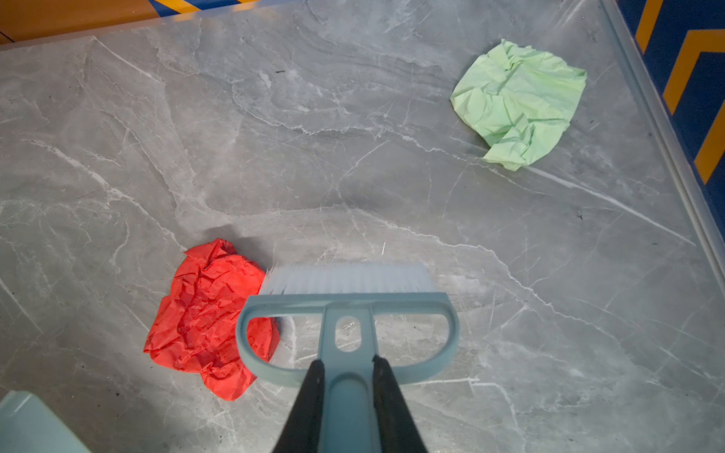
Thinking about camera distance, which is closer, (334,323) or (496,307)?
(334,323)

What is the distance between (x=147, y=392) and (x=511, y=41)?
1.607 feet

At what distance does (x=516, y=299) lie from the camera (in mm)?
242

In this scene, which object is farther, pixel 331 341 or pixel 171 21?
pixel 171 21

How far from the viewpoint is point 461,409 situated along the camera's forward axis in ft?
0.737

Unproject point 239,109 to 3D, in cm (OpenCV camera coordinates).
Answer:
(-13.6, -12.1, 28.2)

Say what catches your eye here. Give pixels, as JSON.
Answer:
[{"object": "brush", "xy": [348, 279]}]

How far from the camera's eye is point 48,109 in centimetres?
28.3

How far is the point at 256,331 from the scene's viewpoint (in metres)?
0.218

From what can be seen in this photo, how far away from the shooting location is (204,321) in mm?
219

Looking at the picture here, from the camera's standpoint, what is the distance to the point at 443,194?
263 mm

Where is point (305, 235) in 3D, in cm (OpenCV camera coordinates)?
(-5.7, 0.8, 25.4)

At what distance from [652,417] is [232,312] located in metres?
0.349

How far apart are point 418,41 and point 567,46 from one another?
160 millimetres

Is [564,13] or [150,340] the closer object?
[150,340]

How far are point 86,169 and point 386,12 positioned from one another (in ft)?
1.221

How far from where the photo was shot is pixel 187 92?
0.287 m

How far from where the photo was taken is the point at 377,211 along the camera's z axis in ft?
0.849
